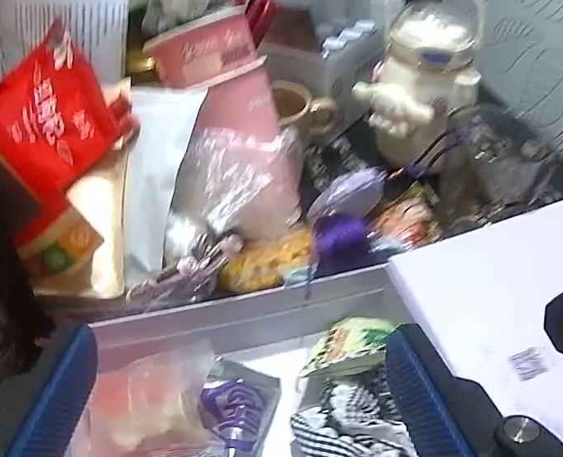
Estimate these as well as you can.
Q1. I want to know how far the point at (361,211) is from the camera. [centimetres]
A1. 38.3 centimetres.

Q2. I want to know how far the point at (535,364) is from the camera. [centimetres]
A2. 25.8 centimetres.

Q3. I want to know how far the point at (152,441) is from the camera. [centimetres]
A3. 25.2 centimetres.

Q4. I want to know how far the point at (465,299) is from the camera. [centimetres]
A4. 30.0 centimetres.

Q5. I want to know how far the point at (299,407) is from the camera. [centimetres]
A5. 30.0 centimetres.

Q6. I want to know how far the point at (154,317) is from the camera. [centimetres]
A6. 30.5 centimetres.

